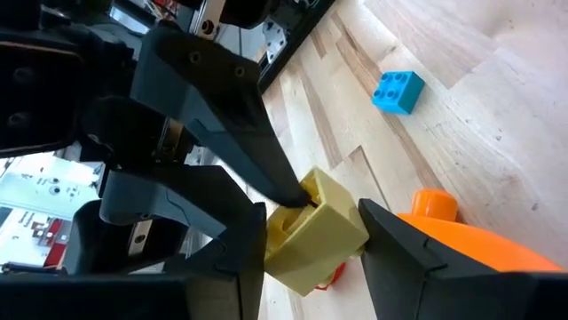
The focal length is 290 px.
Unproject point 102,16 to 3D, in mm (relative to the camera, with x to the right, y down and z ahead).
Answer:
(-111, -88, 172)

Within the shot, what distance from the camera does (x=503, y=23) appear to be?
8.04 inches

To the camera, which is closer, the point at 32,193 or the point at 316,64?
the point at 316,64

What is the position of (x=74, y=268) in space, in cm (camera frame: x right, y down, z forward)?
(-11.1, 5.5, 14.8)

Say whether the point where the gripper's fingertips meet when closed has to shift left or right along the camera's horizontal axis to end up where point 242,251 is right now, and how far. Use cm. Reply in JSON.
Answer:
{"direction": "left", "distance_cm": 2.1}

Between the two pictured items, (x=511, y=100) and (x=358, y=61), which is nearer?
(x=511, y=100)

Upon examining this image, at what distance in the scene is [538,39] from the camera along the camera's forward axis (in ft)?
0.596

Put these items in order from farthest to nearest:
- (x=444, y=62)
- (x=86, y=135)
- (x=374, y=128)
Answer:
(x=374, y=128), (x=444, y=62), (x=86, y=135)

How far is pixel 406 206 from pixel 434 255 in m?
0.160

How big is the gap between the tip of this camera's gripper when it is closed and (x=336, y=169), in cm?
18.8

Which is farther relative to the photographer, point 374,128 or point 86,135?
point 374,128

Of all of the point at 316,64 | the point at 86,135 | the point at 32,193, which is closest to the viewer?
the point at 86,135

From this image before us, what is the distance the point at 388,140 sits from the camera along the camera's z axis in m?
0.252

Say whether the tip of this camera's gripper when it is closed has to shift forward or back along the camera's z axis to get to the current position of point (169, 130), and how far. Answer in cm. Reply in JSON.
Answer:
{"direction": "forward", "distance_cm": 3.5}

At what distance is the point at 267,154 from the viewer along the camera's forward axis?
4.23 inches

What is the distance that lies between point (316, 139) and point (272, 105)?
6.32 inches

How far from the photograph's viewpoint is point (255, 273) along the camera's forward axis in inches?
3.01

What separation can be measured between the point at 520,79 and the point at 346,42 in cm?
21.8

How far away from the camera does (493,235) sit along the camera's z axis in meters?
0.141

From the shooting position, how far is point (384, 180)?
24.0cm

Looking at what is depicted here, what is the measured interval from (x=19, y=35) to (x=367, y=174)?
0.236 m

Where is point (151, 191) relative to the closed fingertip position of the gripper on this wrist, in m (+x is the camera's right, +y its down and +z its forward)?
(-0.068, -0.007, 0.014)

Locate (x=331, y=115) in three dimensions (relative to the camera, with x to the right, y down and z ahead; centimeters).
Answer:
(5.2, -5.5, 33.3)

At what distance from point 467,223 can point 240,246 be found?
164 mm

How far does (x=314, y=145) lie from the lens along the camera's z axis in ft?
1.116

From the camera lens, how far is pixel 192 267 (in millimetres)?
60

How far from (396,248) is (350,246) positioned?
0.020 metres
